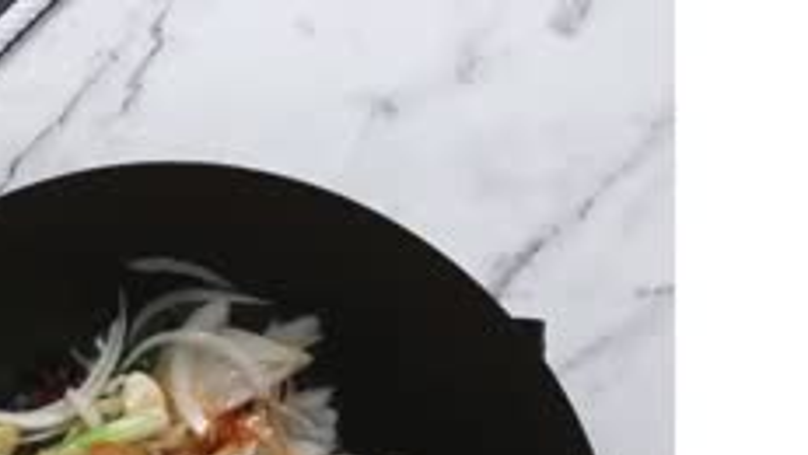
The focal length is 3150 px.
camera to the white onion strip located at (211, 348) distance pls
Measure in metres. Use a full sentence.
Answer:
The estimated depth of the white onion strip located at (211, 348) from the camera is 1.216 m.
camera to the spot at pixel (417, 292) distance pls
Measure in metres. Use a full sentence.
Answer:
The estimated depth of the spot at pixel (417, 292) from the camera is 1.178 m.
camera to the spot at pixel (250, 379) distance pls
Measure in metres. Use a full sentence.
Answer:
The estimated depth of the spot at pixel (250, 379) from the camera is 1.213 m.
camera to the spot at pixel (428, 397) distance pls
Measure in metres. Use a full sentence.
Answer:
The estimated depth of the spot at pixel (428, 397) from the camera is 1.201 m.
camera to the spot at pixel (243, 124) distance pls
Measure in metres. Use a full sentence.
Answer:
The estimated depth of the spot at pixel (243, 124) from the camera is 1.238 m.
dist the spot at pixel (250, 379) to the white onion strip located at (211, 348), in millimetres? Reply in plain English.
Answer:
Straight-line distance, the spot at pixel (250, 379) to the white onion strip located at (211, 348): 20 mm.
